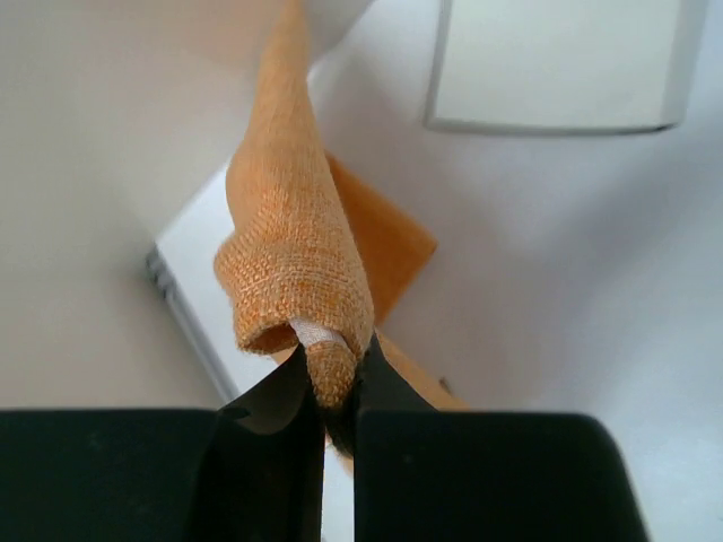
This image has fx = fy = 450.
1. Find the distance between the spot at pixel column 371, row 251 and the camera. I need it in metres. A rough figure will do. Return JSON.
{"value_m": 0.49}
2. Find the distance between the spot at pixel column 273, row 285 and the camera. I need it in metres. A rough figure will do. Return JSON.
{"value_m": 0.11}
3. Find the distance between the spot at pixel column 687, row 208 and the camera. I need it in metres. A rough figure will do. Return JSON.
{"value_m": 0.38}
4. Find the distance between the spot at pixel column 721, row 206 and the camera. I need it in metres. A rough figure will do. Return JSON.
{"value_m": 0.37}
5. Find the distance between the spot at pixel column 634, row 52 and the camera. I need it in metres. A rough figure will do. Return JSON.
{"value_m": 0.39}
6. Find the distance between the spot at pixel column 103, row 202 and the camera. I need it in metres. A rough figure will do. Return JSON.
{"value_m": 0.51}
